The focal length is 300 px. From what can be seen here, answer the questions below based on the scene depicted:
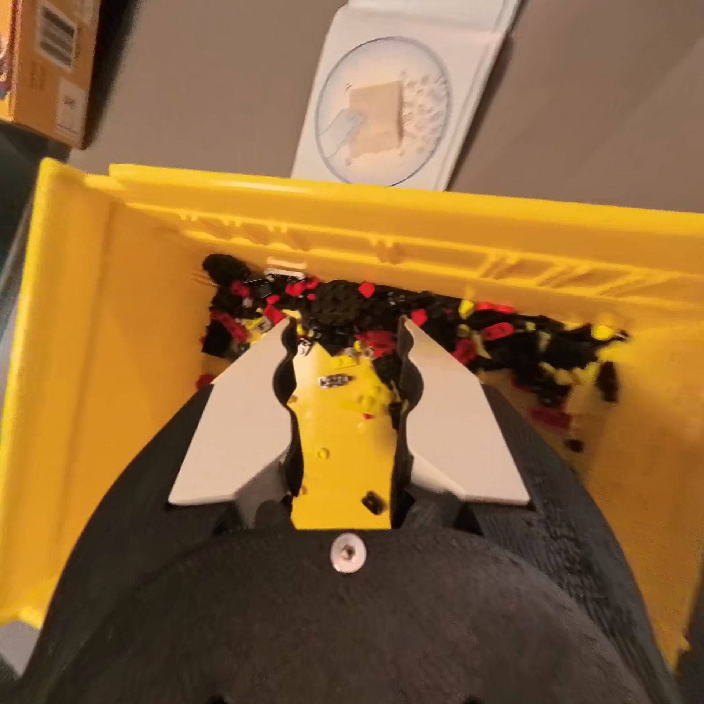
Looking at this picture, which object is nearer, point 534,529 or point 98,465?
point 534,529

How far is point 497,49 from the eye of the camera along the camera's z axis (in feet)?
0.549

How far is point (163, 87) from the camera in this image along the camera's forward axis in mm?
230

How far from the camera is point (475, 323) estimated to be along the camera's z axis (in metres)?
0.170

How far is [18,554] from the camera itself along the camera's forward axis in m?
0.140

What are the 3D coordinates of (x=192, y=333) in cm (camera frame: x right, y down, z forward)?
(-11.0, -1.3, 20.3)

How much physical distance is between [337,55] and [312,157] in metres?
0.060

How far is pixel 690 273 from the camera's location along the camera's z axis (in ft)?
0.307

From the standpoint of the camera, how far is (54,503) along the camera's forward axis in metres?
0.150

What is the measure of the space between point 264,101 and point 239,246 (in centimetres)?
13.0

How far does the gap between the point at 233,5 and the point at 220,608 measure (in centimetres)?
34.5

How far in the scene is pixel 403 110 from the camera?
7.09 inches

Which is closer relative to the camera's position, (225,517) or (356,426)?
(225,517)

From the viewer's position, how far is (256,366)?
3.93 inches

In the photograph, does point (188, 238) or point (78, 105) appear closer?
point (188, 238)

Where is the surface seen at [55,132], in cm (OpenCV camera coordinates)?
(-22.7, -16.8, 22.6)

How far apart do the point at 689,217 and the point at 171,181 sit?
160 millimetres

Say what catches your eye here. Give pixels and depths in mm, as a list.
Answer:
- yellow bin (114, 304): 154 mm
- yellow cardboard box (41, 68): 208 mm
- open instruction booklet (384, 106): 182 mm
- grey counter (209, 95): 221 mm
